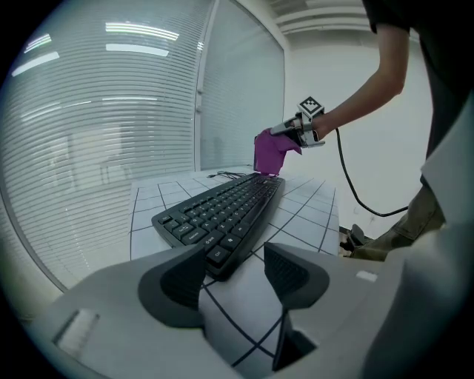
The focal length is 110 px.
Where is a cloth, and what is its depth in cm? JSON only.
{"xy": [270, 148], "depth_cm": 38.9}
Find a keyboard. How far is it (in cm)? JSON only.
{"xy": [227, 217], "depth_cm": 16.7}
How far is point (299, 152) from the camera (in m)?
0.356
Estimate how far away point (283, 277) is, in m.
0.062
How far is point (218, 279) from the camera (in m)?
0.088
